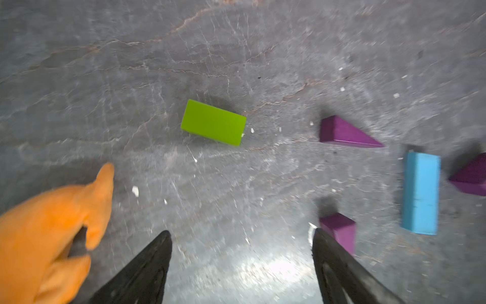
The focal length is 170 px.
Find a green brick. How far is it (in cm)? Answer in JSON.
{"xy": [213, 126], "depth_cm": 16.4}
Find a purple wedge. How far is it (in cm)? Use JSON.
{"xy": [339, 231], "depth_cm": 16.7}
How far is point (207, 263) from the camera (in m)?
0.184
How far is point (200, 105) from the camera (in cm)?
16.4
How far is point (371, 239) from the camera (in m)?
0.201
